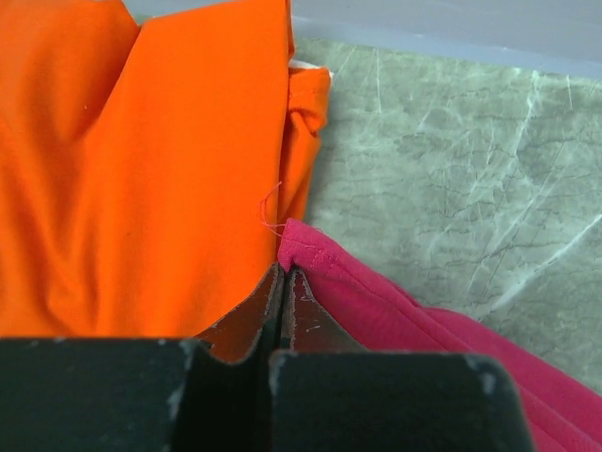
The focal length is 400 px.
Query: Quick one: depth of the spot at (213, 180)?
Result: Looks like 0.163 m.
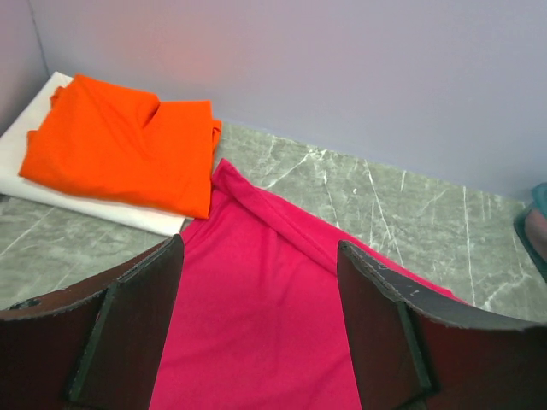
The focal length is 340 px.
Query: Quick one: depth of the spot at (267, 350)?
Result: Looks like 0.410 m.
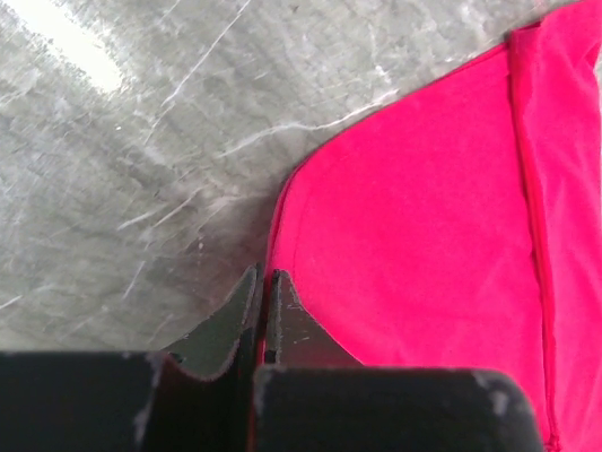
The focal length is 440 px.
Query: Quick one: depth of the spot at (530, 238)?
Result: Looks like 0.332 m.
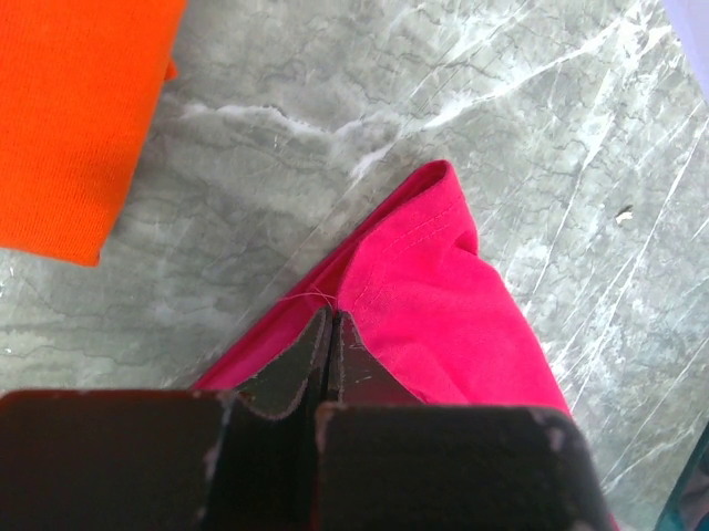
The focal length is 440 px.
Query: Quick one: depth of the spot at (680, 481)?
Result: Looks like 0.518 m.
